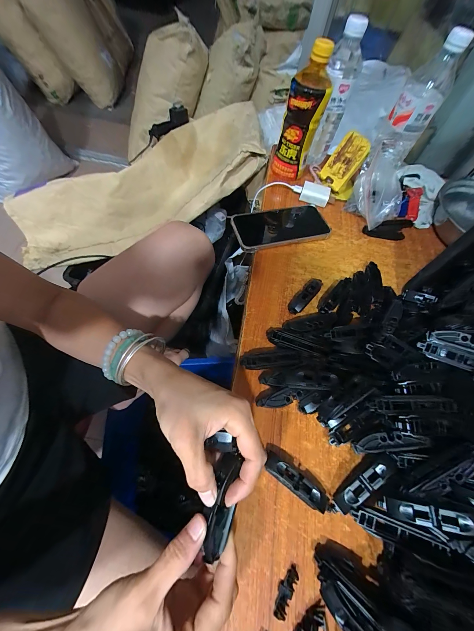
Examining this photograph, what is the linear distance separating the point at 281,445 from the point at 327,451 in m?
0.053

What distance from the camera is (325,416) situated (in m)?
0.273

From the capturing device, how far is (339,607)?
200mm

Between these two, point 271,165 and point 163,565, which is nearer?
point 163,565

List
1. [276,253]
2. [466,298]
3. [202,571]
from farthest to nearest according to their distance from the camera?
[276,253], [466,298], [202,571]

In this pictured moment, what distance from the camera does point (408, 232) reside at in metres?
0.472

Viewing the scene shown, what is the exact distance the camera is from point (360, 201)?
0.455 m

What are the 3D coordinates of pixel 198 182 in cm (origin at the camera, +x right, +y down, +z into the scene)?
(-11.5, -39.6, 72.8)

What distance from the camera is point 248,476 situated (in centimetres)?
18.1

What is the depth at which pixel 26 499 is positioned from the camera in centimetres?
32.0

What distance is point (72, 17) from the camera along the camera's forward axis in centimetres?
143.4

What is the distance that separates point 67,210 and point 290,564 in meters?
0.891

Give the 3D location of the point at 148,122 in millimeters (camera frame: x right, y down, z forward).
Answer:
(-411, -901, 1142)

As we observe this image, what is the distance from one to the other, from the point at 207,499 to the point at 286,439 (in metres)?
0.123

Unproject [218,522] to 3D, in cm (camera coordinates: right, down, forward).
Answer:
(-1.4, 15.9, 18.8)

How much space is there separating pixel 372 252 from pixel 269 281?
0.209m

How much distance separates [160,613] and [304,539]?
140mm

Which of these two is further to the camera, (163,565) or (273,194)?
(273,194)

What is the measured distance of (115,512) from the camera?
1.192ft

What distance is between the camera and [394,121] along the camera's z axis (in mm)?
445

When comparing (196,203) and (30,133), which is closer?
(196,203)

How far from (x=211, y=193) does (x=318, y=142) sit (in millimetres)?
272

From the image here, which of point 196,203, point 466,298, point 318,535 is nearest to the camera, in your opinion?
point 318,535
